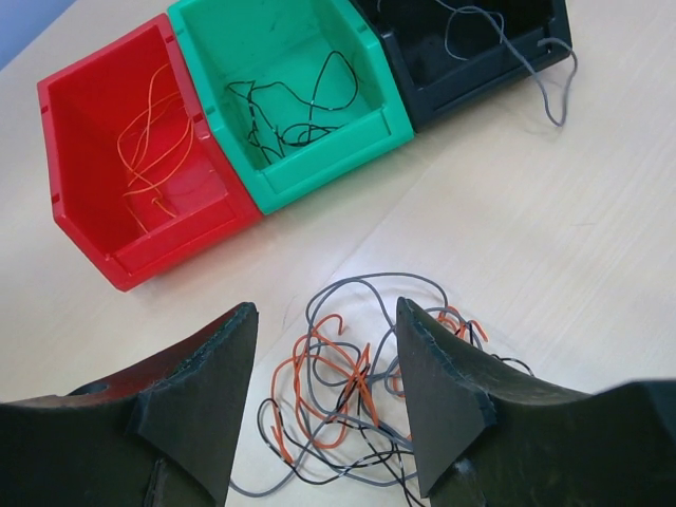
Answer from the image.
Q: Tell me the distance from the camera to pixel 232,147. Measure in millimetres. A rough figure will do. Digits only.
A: 271
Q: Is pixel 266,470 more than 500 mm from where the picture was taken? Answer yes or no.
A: no
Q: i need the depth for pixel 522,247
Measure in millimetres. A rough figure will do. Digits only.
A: 269
